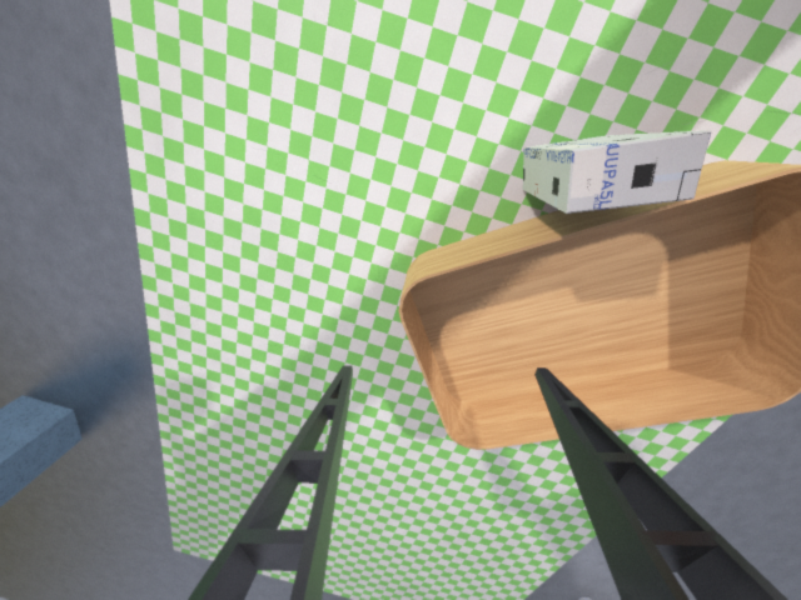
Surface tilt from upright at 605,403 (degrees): 0
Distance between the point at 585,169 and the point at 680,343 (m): 0.21
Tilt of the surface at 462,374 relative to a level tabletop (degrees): 0
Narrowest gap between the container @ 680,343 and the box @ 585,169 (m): 0.01
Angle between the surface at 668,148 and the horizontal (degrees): 0
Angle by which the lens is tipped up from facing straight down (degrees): 27
